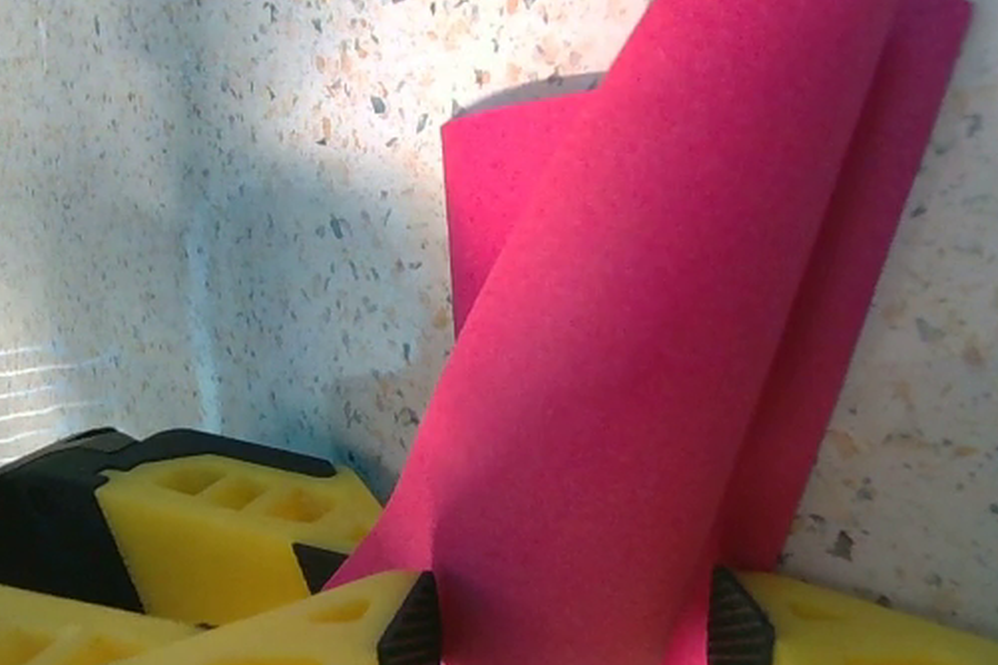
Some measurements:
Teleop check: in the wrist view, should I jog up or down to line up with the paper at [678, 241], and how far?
up by 4.6 centimetres
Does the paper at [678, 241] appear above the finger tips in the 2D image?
yes
